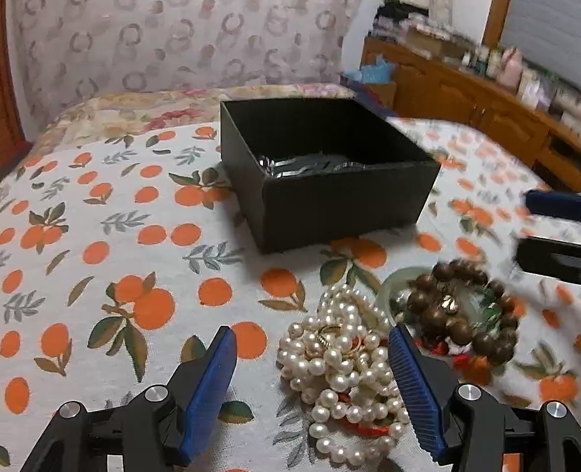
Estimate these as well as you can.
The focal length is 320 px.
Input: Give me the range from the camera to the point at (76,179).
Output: The point at (76,179) appears at a camera distance of 245mm.
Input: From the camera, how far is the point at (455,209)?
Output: The picture puts the point at (455,209) at a depth of 259mm.
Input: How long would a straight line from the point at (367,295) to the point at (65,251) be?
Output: Measured point to point, the point at (367,295) and the point at (65,251) are 207mm apart.
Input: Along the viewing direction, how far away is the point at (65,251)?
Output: The picture puts the point at (65,251) at a depth of 181mm.
